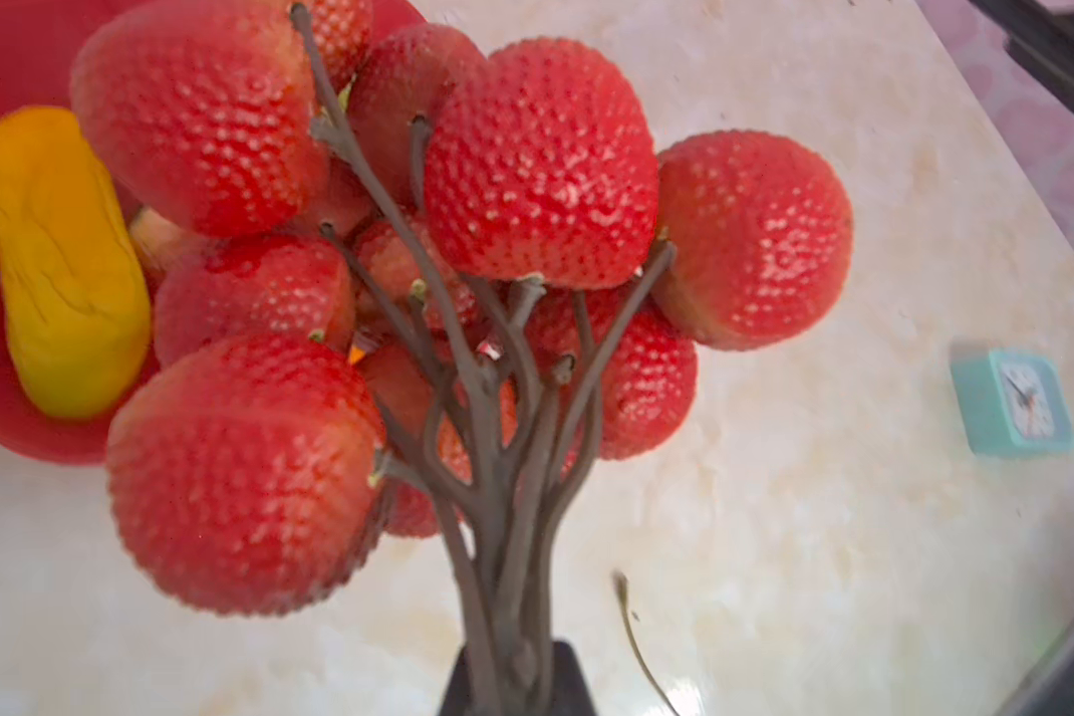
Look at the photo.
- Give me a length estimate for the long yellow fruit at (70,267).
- 12.2 centimeters.
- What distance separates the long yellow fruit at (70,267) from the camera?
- 24.5 centimeters.
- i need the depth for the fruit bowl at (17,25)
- 28.7 centimeters.
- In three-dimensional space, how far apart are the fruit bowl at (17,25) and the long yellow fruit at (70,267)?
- 11.8 centimeters.
